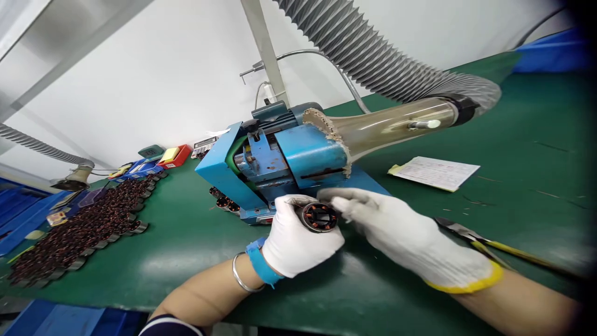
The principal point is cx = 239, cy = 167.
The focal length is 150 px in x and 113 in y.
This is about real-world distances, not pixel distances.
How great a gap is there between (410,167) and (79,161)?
1555 mm

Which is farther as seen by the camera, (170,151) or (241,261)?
(170,151)

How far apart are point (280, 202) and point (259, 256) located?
10.6 centimetres

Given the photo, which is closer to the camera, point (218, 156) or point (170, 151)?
point (218, 156)

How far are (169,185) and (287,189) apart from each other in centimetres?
62.4

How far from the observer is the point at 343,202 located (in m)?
0.167

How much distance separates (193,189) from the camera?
0.612 m

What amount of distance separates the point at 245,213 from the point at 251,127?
0.804ft

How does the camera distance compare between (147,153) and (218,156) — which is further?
(147,153)

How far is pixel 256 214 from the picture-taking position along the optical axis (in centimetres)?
31.2

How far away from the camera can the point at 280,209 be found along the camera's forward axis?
0.195 m

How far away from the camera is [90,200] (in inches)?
32.20

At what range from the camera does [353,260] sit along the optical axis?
0.317 metres

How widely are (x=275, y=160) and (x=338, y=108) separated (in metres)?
0.646

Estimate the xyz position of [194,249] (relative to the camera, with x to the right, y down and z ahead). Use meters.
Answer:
(-0.111, 0.270, 0.367)

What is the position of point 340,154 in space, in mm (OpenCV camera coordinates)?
(133, -22, 193)

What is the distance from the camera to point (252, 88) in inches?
25.44

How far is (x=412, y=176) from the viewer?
0.966 feet

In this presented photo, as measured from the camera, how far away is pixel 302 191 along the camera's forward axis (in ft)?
0.882

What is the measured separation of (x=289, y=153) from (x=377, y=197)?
0.128 metres

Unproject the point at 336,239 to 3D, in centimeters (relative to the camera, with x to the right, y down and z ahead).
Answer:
(11.7, 11.3, 17.5)
